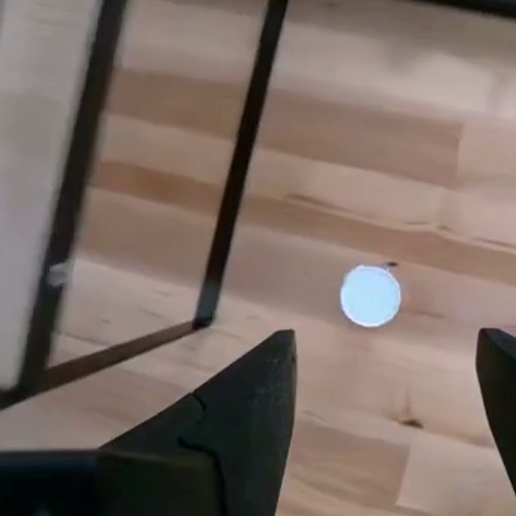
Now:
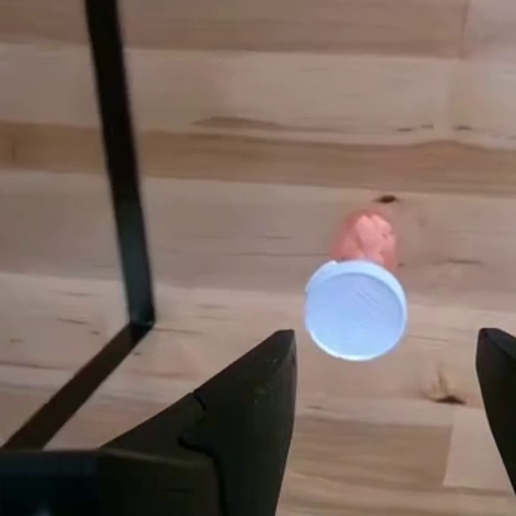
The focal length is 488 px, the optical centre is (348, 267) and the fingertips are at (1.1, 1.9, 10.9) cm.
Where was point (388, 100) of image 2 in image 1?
[403, 203]
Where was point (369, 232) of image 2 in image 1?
[376, 283]
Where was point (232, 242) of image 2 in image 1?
[283, 275]
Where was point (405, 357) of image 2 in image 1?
[383, 380]
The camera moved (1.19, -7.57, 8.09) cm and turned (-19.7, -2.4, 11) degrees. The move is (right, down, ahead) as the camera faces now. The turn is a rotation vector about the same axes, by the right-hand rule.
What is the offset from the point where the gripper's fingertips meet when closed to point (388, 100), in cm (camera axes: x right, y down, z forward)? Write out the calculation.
Match in image 1: (403, 203)
Lens distortion: small
Without the rotation = (403, 203) rotated by (19.7, 2.4, -11) degrees = (399, 3)
Shift in y = 3 - 100 = -97 px
Pixels from centre = 3 - 267 = -264 px
Depth = (focal length · move down - pixels from centre · move ahead) / shift = (488 · (-7.57) - (-264) · 8.09) / (-97) = (-3694.16 - (-2135.76)) / (-97) = -1558.4 / (-97) = 16.1 cm
Right of the camera = (x - centre x) · depth / focal length = (388 - 348) · 16.1 / 488 = 1.3 cm
Down from the camera = (y - centre y) · depth / focal length = (100 - 267) · 16.1 / 488 = -5.5 cm
Offset = (right, down, depth) - fingertips = (1.3, -5.5, 16.1) - (1.1, 1.9, 10.9) = (0.2, -7.4, 5.2) cm
If I closed now, would that point be between the fingertips? no
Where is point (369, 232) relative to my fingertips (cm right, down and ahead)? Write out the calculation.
Match in image 1: (376, 283)
Lens distortion: small
Without the rotation = (376, 283) rotated by (19.7, 2.4, -11) degrees = (385, 103)
Shift in y = 103 - 232 = -129 px
Pixels from centre = 103 - 267 = -164 px
Depth = (focal length · move down - pixels from centre · move ahead) / shift = (488 · (-7.57) - (-164) · 8.09) / (-129) = (-3694.16 - (-1326.76)) / (-129) = -2367.4 / (-129) = 18.4 cm
Right of the camera = (x - centre x) · depth / focal length = (369 - 348) · 18.4 / 488 = 0.8 cm
Down from the camera = (y - centre y) · depth / focal length = (232 - 267) · 18.4 / 488 = -1.3 cm
Offset = (right, down, depth) - fingertips = (0.8, -1.3, 18.4) - (1.1, 1.9, 10.9) = (-0.3, -3.2, 7.5) cm
If I closed now, would that point be between the fingertips? no
